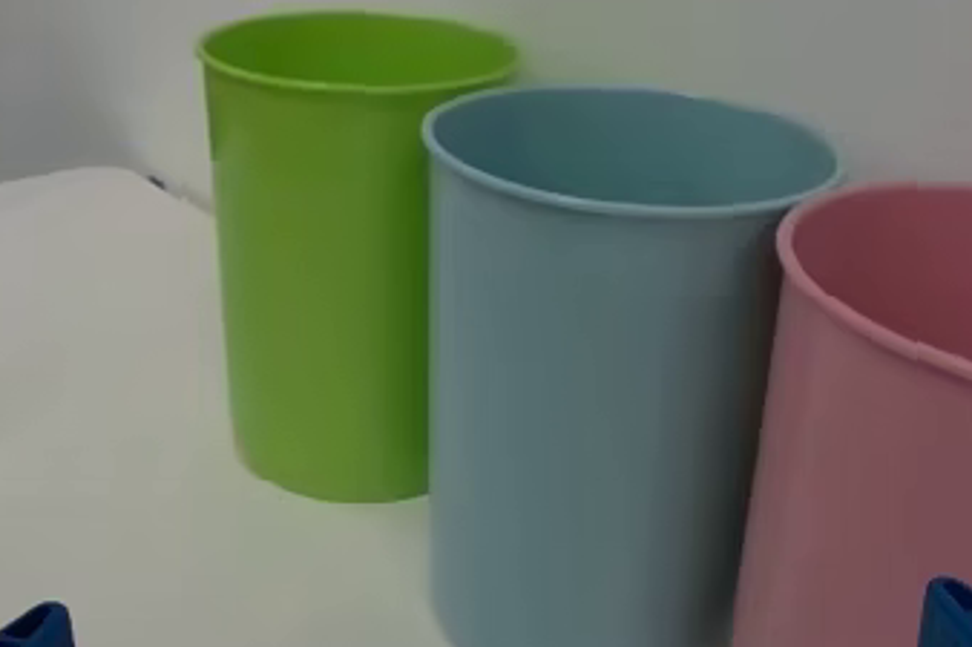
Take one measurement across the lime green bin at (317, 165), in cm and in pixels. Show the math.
Real size ~ 27.2 cm
Opposite edges: (358, 12), (358, 498)
Size in the image = 498 - 12 = 486 px
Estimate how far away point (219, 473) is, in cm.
60.8
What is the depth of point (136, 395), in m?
0.676
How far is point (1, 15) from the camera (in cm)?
117.8
